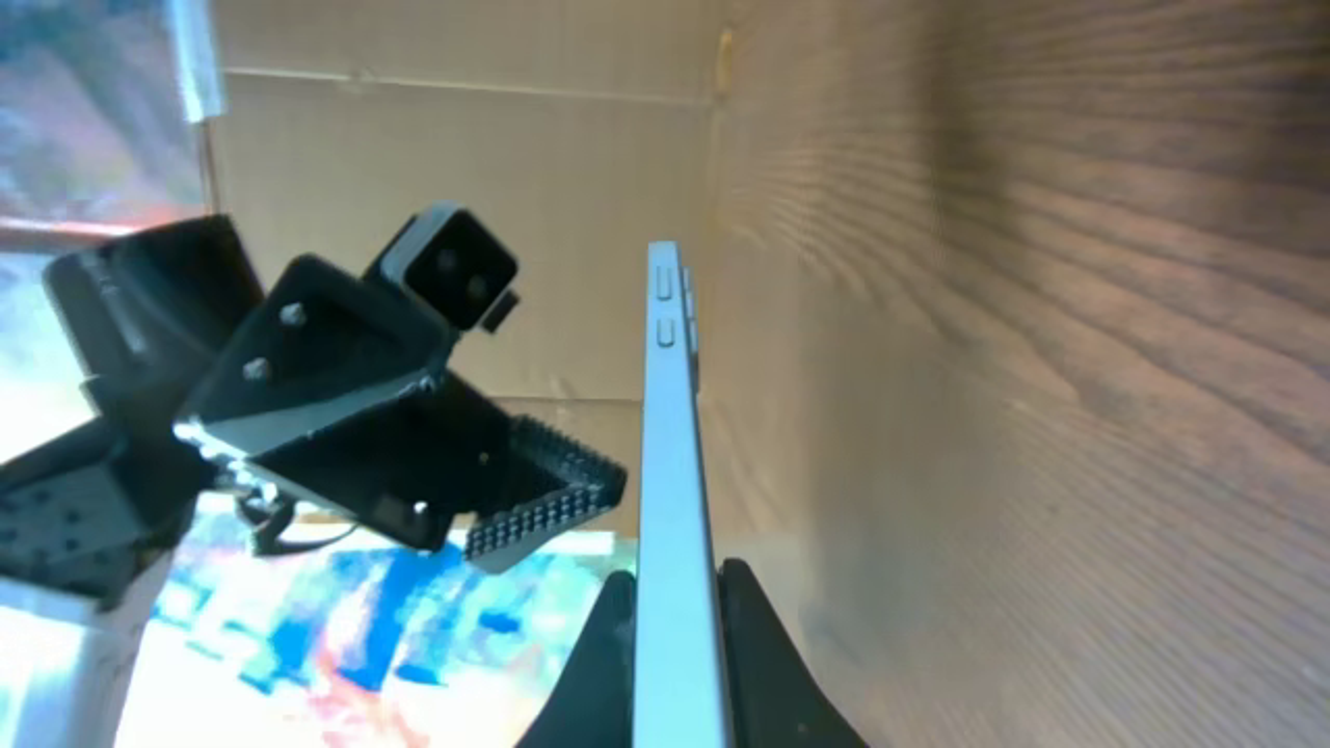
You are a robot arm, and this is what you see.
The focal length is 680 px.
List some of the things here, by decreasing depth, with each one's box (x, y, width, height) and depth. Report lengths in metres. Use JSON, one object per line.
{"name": "colorful printed sheet", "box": [116, 511, 520, 237], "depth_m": 0.997}
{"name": "brown cardboard panel", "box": [214, 77, 495, 322], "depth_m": 0.818}

